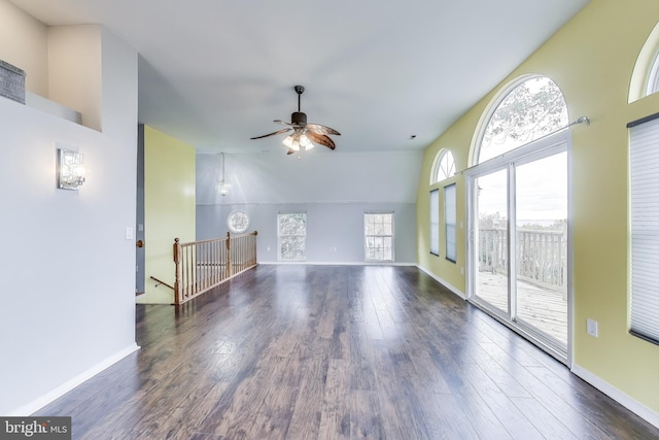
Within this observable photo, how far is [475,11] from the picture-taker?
2.10 meters

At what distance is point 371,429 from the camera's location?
5.33 ft

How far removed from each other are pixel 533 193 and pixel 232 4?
10.9 feet

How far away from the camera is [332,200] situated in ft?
25.8

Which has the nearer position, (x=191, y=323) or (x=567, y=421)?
(x=567, y=421)

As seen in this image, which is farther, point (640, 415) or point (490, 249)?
point (490, 249)

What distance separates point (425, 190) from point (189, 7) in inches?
231

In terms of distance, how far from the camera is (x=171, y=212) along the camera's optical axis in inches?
196

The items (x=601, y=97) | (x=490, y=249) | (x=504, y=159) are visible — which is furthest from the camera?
(x=490, y=249)

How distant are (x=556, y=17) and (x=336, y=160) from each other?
4929mm

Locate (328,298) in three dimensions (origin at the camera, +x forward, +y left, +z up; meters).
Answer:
(4.44, 0.01, -1.30)

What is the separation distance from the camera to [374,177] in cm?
723

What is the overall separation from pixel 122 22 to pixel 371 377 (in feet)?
11.8

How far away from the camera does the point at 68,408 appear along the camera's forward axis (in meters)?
1.81

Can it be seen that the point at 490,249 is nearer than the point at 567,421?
No

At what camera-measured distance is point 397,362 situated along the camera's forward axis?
240 cm

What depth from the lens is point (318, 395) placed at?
1.95m

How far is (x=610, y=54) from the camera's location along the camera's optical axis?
1933 mm

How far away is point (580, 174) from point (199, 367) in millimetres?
3586

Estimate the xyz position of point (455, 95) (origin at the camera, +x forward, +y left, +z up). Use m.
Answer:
(3.54, -1.66, 1.64)

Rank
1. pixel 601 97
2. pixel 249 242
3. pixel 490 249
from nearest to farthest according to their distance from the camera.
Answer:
pixel 601 97, pixel 490 249, pixel 249 242

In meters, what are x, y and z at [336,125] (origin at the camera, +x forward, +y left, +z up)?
(4.62, -0.12, 1.64)

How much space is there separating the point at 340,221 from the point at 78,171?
20.6ft
